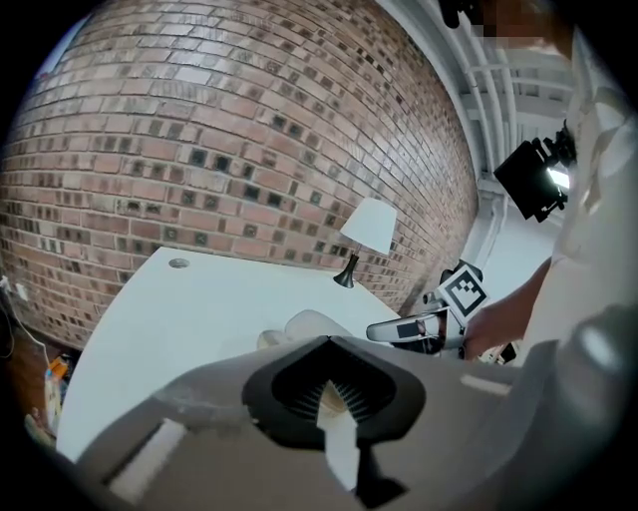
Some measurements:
Is the point located at [304, 323] further away from the camera than the surface at [254, 256]? Answer: No.
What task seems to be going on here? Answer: Someone using a hand-held gripper at a table
In this photo, does the surface at [294, 330] lie less than 400 mm from the point the shot was taken from? Answer: Yes.
Out of the surface at [202, 267] and the surface at [346, 261], which is closer in? Answer: The surface at [202, 267].
Of the surface at [432, 210] and the surface at [237, 199], which is a longer way from the camera? Answer: The surface at [432, 210].
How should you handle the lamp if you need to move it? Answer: Grip it gently by its dark base and keep it upright, without squeezing the shade.
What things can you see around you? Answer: I can see a brick wall, a white table, a lamp with a white shade, a person's arm, a device with a black-and-white square marker, and a bright light fixture.
